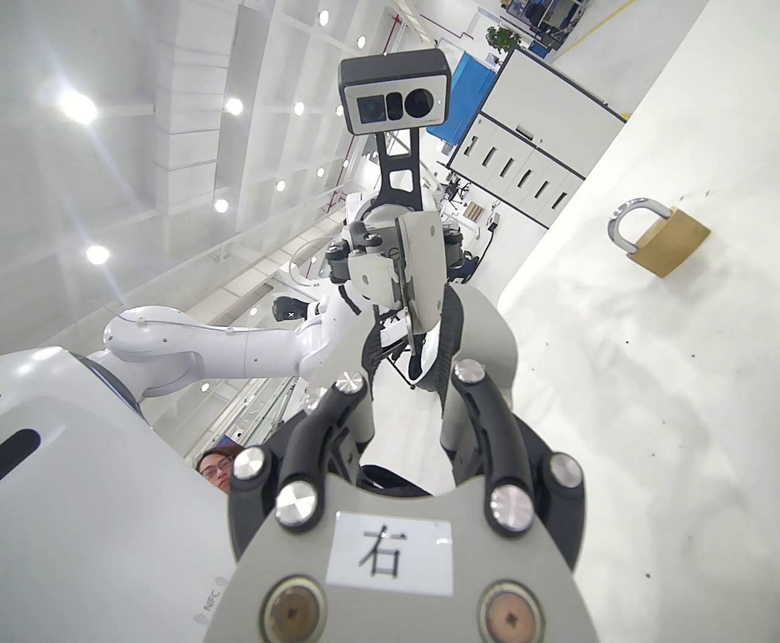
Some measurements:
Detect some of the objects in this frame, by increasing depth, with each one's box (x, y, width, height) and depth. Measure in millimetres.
- brass padlock: [608, 198, 103, 80], 200 mm
- white cabinet: [448, 49, 177, 178], 2016 mm
- blue panel: [427, 54, 68, 92], 2158 mm
- green potted plant: [486, 27, 35, 27], 4765 mm

